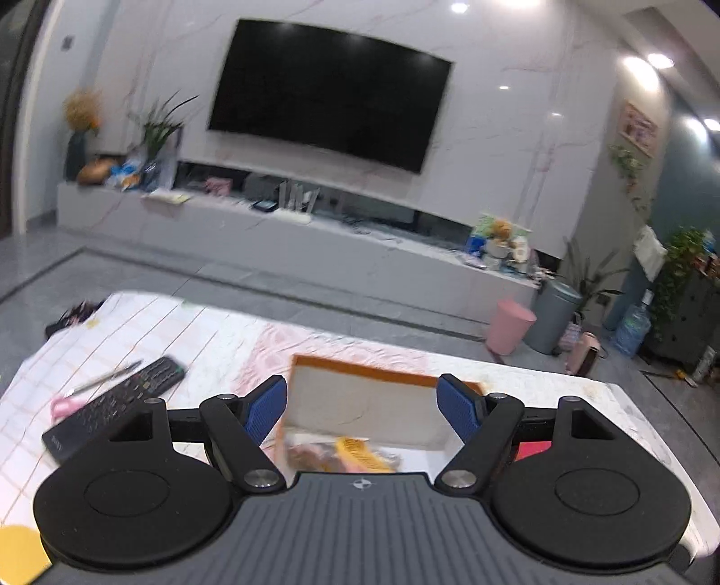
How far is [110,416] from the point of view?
27.5 centimetres

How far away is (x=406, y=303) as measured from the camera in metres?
1.79

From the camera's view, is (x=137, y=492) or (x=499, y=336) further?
(x=499, y=336)

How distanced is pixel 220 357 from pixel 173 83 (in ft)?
6.08

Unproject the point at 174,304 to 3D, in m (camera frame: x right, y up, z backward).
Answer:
(-0.324, -0.006, -0.526)

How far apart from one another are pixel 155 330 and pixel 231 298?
974mm

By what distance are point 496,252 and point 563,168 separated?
2.422 feet

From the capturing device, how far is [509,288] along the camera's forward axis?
5.799 ft

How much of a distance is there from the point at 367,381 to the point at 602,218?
7.663ft

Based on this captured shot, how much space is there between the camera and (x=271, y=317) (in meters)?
1.34

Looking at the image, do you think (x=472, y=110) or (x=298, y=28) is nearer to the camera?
(x=298, y=28)

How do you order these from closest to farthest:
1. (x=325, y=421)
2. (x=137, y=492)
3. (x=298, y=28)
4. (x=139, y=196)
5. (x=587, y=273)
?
1. (x=137, y=492)
2. (x=325, y=421)
3. (x=298, y=28)
4. (x=139, y=196)
5. (x=587, y=273)

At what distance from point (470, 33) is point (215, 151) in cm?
159.1

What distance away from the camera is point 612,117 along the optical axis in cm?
153.4

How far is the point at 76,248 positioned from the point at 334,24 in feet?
6.05

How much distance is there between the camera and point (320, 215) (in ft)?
5.86

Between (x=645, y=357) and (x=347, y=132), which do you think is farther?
(x=645, y=357)

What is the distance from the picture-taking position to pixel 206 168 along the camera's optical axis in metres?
1.68

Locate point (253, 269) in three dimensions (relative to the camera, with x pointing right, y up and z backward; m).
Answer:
(-0.549, 0.164, -1.674)

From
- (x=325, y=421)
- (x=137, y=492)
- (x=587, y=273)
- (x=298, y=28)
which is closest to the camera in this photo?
(x=137, y=492)

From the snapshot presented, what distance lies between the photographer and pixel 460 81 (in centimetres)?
150.0

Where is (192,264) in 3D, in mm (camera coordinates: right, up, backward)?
(-847, 184, -1553)

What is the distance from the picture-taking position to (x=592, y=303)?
2.15 metres
